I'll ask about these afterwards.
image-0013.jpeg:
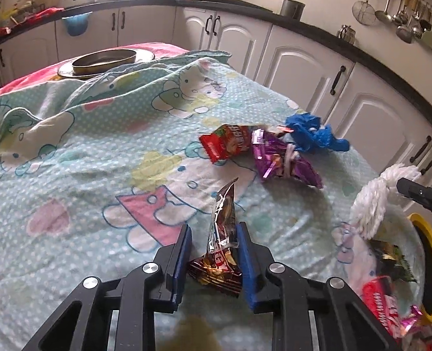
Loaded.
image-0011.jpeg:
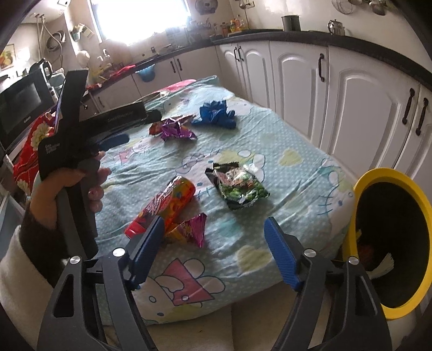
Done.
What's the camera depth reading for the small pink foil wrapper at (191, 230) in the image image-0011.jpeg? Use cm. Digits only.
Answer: 13.5
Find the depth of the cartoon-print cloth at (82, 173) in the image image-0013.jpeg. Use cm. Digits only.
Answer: 13.2
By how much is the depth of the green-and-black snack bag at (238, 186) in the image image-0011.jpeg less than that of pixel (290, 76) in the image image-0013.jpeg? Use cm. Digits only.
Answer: 55.6
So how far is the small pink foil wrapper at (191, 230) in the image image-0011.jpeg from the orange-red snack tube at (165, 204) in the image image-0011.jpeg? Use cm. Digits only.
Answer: 4.3
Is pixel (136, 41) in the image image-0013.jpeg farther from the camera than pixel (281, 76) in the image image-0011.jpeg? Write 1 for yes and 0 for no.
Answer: 1
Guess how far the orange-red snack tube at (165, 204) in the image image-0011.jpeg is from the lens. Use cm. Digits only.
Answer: 16.0
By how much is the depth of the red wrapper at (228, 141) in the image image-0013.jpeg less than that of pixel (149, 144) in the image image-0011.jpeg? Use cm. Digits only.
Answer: 13.9
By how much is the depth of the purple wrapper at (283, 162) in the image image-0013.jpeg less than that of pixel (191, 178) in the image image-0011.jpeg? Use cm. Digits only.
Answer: 5.3
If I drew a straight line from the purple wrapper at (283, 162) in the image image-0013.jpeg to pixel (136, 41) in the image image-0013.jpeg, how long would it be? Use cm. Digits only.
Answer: 141.3
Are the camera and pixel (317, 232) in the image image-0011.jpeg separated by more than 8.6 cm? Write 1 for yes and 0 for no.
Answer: 1
